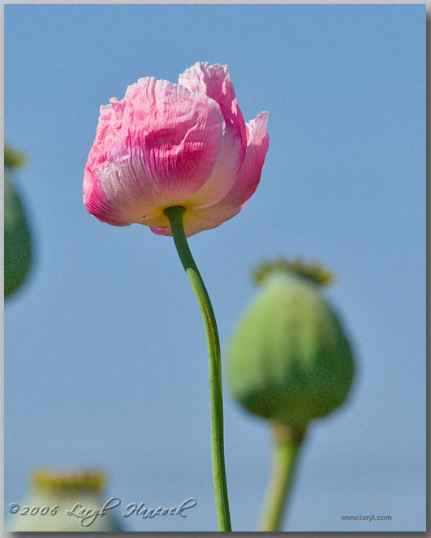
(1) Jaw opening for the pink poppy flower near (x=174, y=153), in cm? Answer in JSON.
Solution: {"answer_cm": 7.9}
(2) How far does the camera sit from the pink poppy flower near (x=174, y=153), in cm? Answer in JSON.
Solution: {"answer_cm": 53.0}
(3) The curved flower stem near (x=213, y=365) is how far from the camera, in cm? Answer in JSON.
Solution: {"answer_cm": 49.9}
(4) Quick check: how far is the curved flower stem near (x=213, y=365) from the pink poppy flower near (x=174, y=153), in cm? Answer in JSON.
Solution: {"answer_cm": 8.7}
